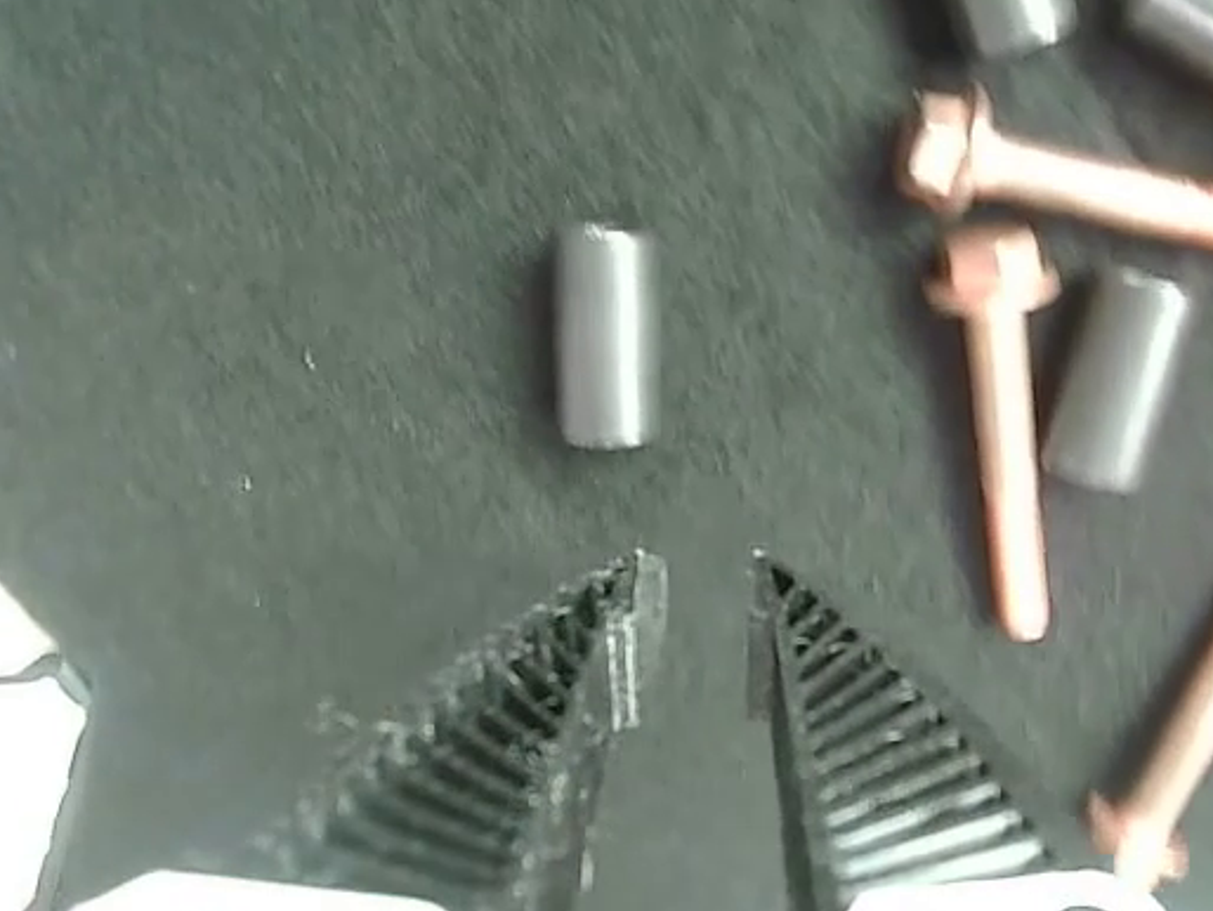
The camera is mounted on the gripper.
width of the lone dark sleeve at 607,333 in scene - 17 mm
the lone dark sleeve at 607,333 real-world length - 37 mm
